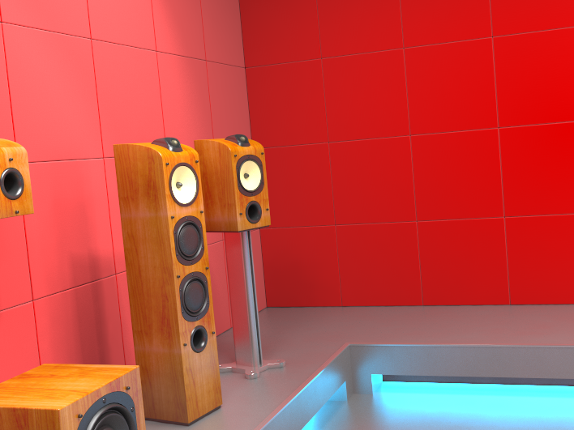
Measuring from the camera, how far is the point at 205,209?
321cm

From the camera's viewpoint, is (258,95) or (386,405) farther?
(258,95)

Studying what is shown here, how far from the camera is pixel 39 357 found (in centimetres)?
270

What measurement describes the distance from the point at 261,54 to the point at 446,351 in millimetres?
2125

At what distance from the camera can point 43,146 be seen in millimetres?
2764

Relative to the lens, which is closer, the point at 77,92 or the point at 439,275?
the point at 77,92

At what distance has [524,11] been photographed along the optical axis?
378 cm

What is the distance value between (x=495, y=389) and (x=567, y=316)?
0.60 meters

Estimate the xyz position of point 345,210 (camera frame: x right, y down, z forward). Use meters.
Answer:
(0.35, -0.02, 4.29)

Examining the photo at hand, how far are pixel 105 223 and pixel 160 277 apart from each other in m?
0.58

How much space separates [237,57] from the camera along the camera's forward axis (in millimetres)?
4348

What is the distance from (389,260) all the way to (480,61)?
1.26 m

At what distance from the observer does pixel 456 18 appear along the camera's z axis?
393 centimetres

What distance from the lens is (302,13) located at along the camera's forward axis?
4255 mm

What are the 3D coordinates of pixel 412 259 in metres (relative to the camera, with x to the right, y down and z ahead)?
(0.73, 0.26, 4.17)

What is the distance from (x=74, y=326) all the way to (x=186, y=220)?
0.66 m

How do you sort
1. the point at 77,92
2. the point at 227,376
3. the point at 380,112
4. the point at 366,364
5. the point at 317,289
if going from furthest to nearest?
the point at 317,289, the point at 380,112, the point at 366,364, the point at 227,376, the point at 77,92

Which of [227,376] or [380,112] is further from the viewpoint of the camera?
[380,112]

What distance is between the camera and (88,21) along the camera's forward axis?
3.05 metres

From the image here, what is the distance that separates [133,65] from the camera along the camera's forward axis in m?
3.33

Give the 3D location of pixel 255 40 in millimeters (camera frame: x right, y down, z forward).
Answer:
(-189, -1064, 4389)

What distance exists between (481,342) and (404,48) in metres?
1.72

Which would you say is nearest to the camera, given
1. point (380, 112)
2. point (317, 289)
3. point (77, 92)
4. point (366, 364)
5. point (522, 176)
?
point (77, 92)
